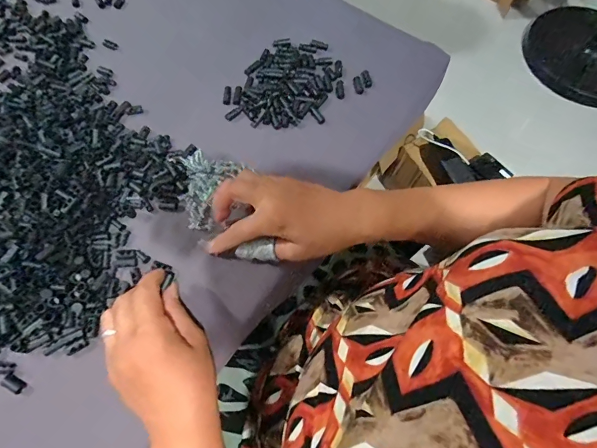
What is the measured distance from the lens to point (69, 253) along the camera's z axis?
14.55 inches

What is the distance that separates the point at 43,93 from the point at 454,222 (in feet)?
1.646

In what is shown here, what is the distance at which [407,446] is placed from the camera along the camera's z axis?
0.199 m

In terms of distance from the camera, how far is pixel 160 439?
288mm

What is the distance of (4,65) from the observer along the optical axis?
0.496 meters

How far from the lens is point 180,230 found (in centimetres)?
39.8

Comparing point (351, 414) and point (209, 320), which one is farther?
point (209, 320)

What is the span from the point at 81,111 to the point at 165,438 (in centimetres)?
38.0

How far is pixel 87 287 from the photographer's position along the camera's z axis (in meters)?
0.360

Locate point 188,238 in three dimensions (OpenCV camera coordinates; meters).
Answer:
(-0.115, 0.015, 0.393)

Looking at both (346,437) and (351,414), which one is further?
(351,414)

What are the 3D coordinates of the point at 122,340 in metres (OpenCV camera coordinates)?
(-0.134, 0.088, 0.289)

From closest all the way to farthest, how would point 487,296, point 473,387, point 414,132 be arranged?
point 473,387
point 487,296
point 414,132

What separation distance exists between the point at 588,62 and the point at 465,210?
4.615 ft

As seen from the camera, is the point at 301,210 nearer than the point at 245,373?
Yes

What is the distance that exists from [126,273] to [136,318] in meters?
0.096

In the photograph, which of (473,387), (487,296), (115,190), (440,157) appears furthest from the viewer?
(440,157)

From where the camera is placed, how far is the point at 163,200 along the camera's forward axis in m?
0.409

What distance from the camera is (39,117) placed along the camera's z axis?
43.5 centimetres

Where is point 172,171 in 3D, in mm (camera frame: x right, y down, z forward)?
(-139, -58, 414)

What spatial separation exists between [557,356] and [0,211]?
479 mm

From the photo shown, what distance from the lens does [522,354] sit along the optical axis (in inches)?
7.99

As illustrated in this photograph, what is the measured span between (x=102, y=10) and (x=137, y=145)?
272 millimetres
